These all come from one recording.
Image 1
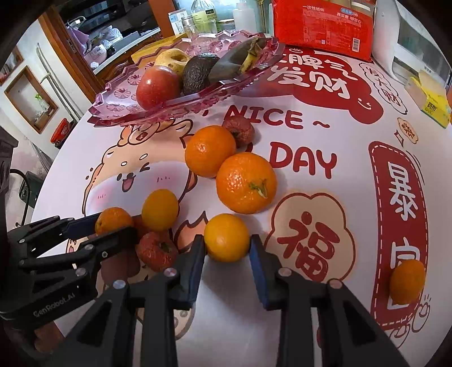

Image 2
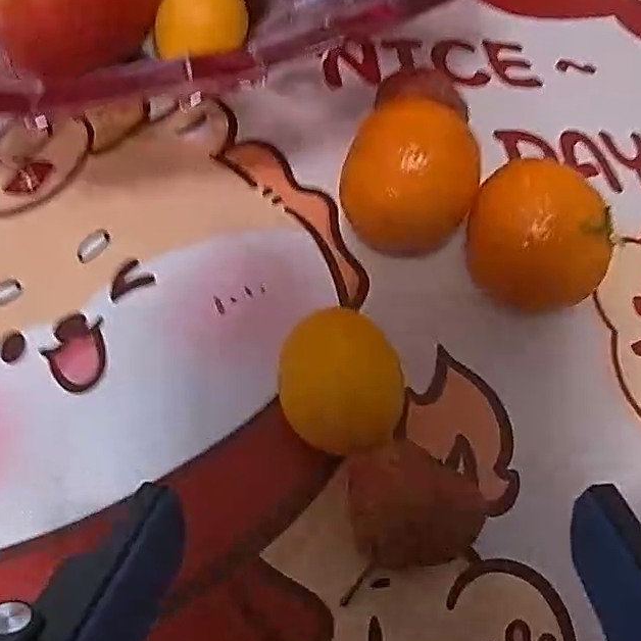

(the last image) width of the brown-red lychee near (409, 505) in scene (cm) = 3
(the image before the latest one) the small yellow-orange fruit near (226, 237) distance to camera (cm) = 11
